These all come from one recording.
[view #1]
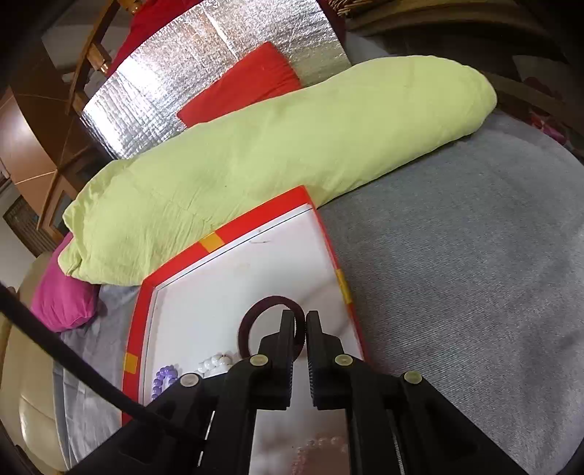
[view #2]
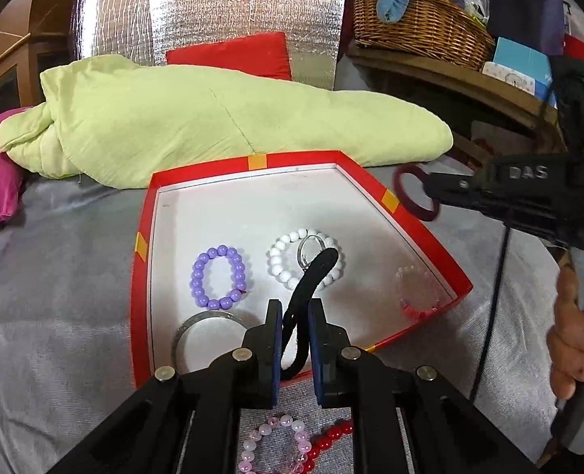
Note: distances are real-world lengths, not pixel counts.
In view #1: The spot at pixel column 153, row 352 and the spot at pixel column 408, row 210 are 31.9 cm apart.
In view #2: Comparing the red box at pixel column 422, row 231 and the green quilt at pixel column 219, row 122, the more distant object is the green quilt.
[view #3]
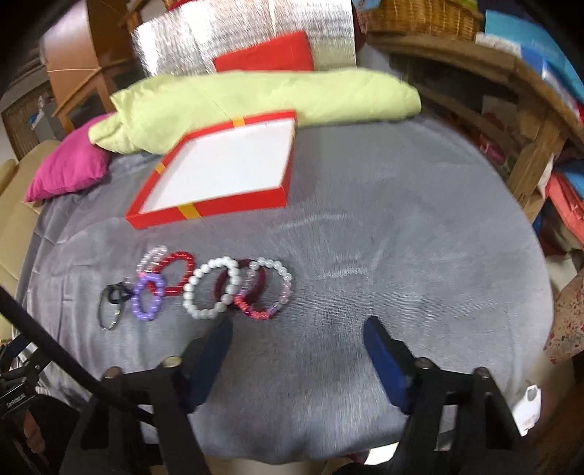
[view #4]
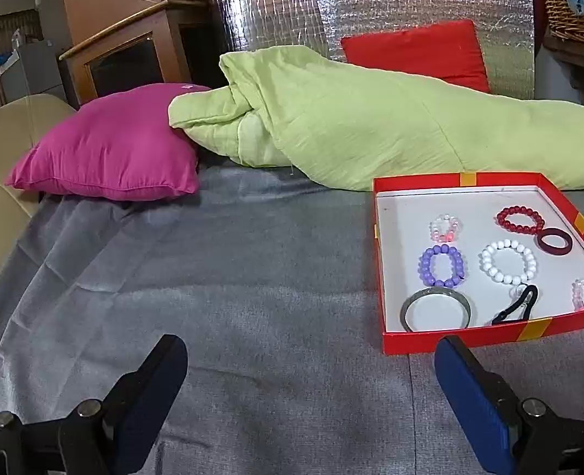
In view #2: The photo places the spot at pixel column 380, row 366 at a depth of 7.0 cm.
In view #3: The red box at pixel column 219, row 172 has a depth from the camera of 32.6 cm.
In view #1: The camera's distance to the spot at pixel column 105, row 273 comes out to 28.6 cm.
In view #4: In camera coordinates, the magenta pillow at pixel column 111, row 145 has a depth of 52.4 cm.
